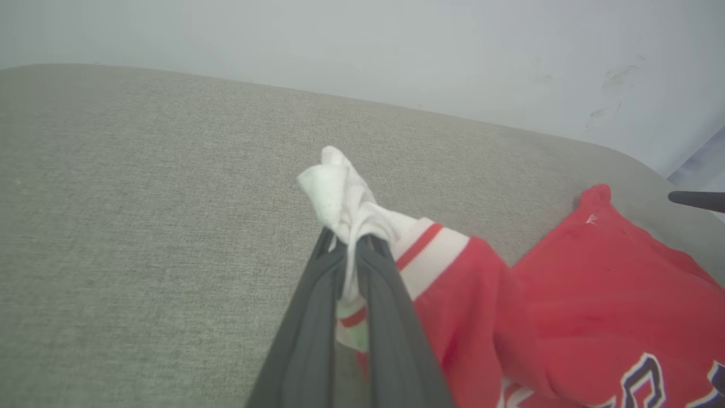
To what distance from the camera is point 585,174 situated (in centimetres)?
37.5

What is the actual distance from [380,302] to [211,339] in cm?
11.5

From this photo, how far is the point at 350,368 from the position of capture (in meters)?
0.143

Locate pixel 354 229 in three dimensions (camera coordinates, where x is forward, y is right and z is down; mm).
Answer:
(83, -1, 10)

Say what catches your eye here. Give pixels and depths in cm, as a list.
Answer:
- scuffed white wall (363, 39): 51.7 cm

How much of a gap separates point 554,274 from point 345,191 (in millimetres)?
208

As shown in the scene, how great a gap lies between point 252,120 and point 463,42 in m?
0.465

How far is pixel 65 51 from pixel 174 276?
606 millimetres

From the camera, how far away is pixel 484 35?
538 mm

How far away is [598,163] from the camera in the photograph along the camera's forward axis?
16.93 inches

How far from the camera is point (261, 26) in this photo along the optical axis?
482 millimetres

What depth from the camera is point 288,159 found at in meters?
0.247

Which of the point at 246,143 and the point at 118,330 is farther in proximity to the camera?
the point at 246,143

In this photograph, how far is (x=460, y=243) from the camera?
0.323ft

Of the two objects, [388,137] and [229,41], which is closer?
[388,137]

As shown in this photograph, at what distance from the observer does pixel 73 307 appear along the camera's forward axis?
130mm

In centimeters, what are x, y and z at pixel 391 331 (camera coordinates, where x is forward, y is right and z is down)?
(6.0, 0.7, 3.0)
